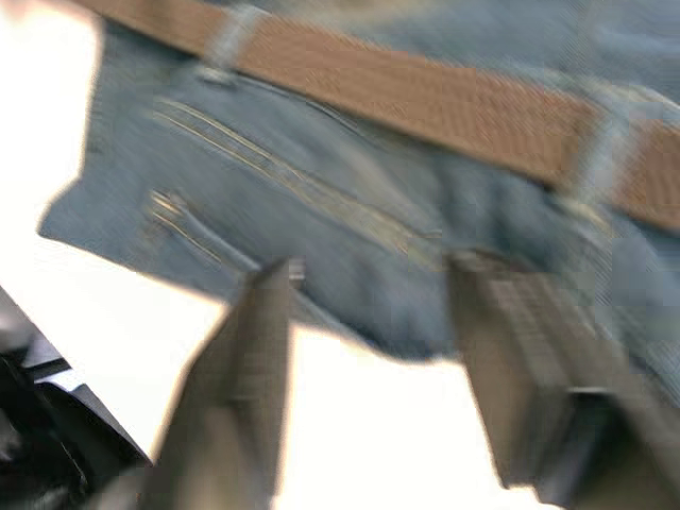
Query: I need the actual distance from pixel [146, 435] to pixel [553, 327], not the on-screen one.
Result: 18 cm
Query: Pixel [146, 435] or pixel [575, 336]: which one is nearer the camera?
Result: pixel [575, 336]
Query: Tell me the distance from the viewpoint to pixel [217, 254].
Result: 16 cm
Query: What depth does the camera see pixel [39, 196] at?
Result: 21 cm
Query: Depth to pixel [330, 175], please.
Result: 14 cm
